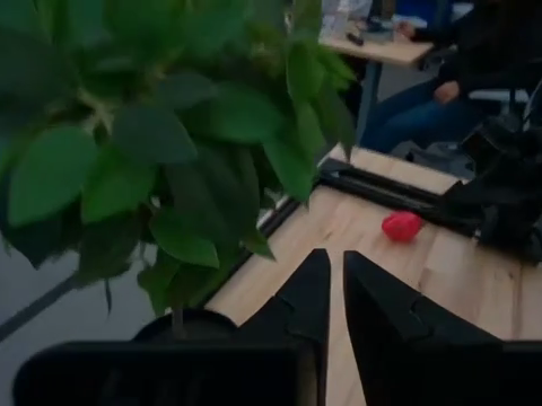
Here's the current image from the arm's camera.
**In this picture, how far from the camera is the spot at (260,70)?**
6.3 inches

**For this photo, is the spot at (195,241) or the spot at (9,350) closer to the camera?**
the spot at (195,241)

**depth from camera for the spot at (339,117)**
7.0 inches

